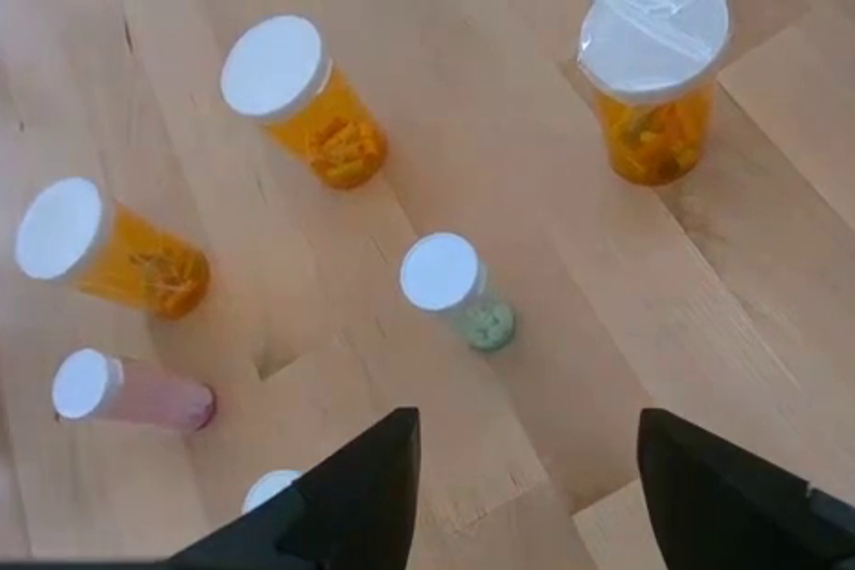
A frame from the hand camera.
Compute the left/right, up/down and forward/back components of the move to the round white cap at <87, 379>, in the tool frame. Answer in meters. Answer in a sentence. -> Move the gripper 0.154 metres to the left, 0.039 metres down and 0.102 metres forward.
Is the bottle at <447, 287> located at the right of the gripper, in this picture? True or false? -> false
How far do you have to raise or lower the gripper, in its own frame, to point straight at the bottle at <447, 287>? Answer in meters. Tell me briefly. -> It's 0.002 metres up.
